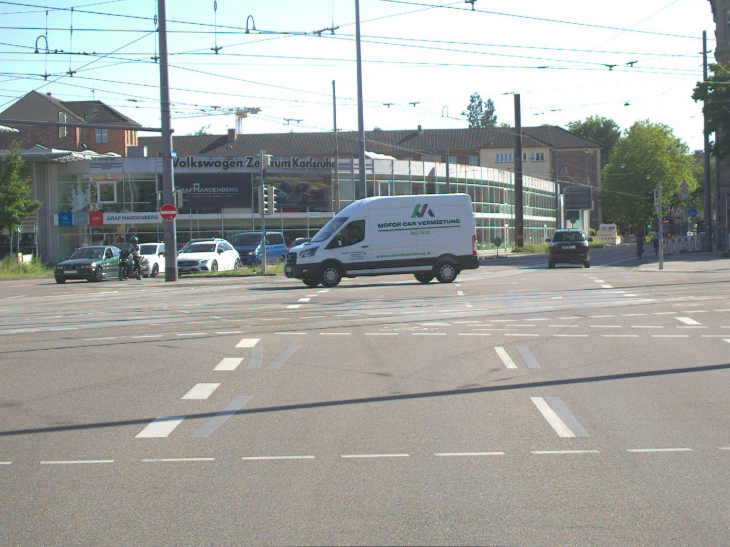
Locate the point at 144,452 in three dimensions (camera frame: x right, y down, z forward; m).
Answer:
(-1.62, 1.31, 11.51)

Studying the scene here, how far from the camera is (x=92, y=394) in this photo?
15685 mm

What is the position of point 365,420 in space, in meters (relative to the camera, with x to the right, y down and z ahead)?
(0.00, 1.26, 13.44)

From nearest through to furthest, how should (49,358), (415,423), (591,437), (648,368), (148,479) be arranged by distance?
(148,479) → (591,437) → (415,423) → (648,368) → (49,358)

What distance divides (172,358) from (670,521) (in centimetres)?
1171

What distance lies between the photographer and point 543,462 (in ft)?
36.1

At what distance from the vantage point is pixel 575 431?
12.7 metres

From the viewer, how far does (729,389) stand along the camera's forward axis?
630 inches

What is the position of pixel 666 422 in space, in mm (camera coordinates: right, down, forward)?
(2585, 1269, 13353)

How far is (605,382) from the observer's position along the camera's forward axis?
16724 mm

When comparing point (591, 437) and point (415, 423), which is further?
point (415, 423)

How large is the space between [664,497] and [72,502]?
3.54 meters

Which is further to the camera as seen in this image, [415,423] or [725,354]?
[725,354]

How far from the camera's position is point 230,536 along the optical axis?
320 inches

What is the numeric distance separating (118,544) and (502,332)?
629 inches

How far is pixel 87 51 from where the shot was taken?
3724 cm

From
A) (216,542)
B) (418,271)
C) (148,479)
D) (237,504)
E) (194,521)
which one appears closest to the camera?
(216,542)

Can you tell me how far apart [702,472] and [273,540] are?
382 cm

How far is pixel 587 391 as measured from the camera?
51.9 ft

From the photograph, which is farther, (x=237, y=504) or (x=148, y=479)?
(x=148, y=479)

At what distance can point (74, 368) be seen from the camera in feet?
60.3

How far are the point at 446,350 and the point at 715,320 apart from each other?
7.19m

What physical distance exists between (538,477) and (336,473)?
1.33 metres
